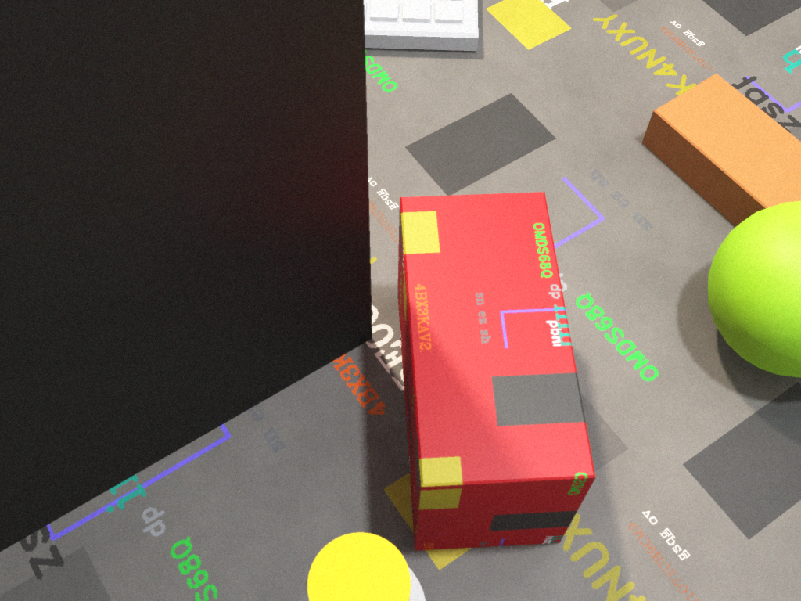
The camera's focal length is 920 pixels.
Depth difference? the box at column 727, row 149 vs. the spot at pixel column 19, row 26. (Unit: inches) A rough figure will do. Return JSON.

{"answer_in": 10}

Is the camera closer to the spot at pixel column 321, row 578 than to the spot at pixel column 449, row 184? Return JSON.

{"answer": true}

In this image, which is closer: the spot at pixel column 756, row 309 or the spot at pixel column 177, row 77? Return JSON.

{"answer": "spot at pixel column 177, row 77"}

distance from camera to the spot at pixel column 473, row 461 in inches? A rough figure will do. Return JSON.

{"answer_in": 13}

